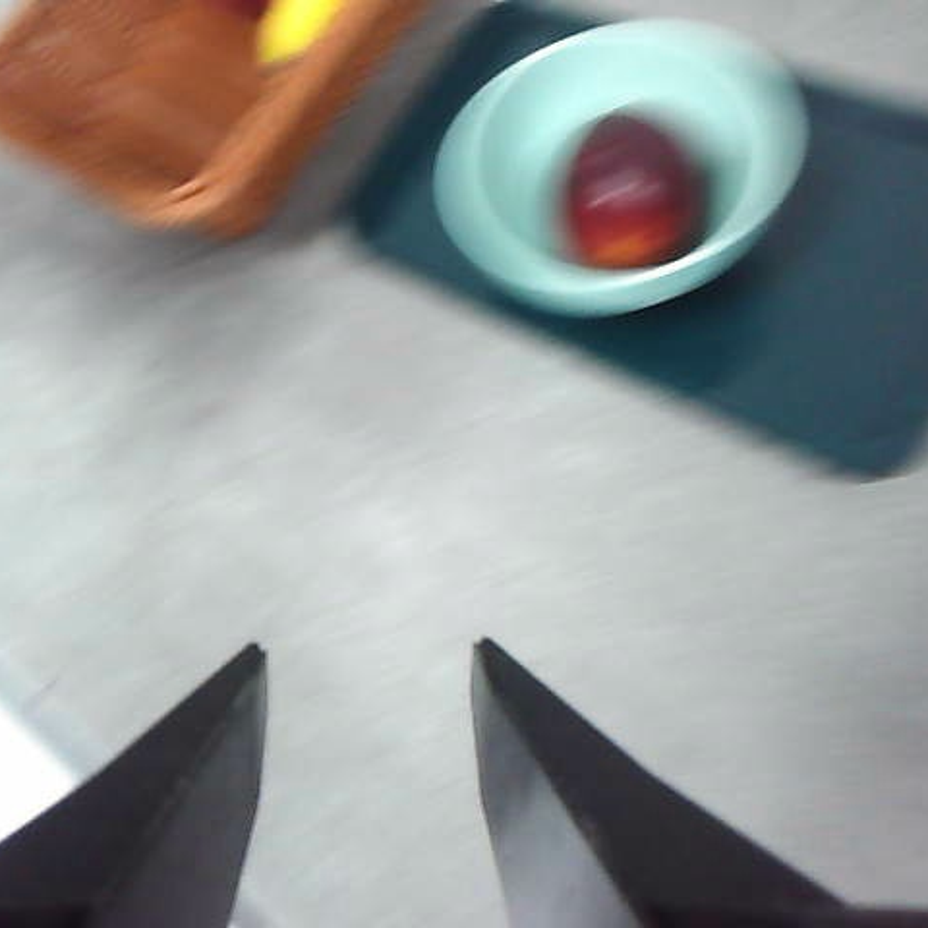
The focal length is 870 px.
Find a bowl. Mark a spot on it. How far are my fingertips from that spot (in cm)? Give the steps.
Where the fingertips would meet: at (372, 670), depth: about 12.3 cm
Bowl: at (515, 171), depth: about 37.1 cm
Forward = object depth - fingertip depth = 37.1 - 12.3 = 24.8 cm
Right of the fingertips: about 6.3 cm
Down from the fingertips: about -15.3 cm
Distance = sqrt(forward^2 + right^2 + down^2) = sqrt(24.8^2 + 6.3^2 + (-15.3)^2) = 29.8 cm
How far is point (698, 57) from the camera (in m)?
0.342
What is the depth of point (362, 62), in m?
0.422
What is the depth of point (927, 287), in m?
0.330
